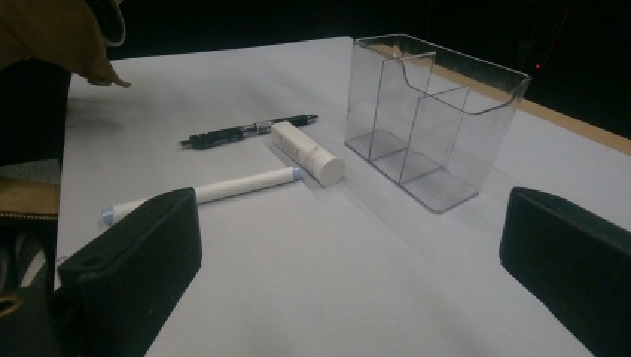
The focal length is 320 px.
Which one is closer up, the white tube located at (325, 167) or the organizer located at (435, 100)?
organizer
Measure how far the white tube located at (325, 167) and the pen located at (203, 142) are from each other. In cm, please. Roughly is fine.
13
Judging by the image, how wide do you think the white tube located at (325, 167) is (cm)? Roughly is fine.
2
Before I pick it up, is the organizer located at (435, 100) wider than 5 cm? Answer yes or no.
yes
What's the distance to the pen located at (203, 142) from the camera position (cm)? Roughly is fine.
31
